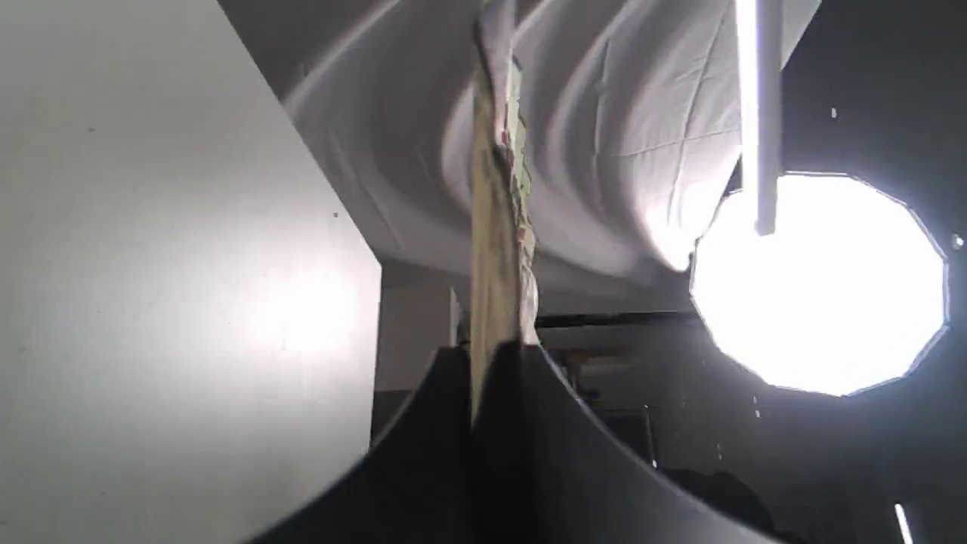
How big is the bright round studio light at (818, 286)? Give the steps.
True size ≈ 81.8 cm
Endpoints: (818, 175), (818, 391)
Size in pixels = 391 - 175 = 216 px
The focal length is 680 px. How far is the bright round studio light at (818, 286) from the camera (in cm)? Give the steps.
Distance = focal length * true size / size in pixels = 680 * 81.8 / 216 = 257.5 cm
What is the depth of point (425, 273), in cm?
245.1
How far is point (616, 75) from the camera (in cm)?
172.3
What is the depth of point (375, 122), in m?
1.750
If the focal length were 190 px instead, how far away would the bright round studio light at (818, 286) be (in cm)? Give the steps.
Distance = focal length * true size / size in pixels = 190 * 81.8 / 216 = 72.0 cm
